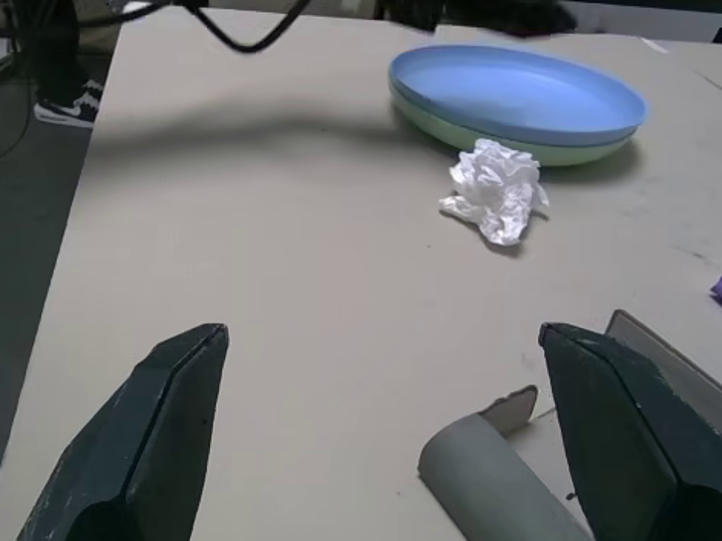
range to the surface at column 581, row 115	47.9 cm.
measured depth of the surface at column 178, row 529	9.0 cm.
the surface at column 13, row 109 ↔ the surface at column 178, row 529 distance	227.9 cm.
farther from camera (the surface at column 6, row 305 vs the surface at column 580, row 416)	The surface at column 6, row 305.
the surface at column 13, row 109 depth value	197.3 cm.
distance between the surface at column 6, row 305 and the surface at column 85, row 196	114.5 cm.
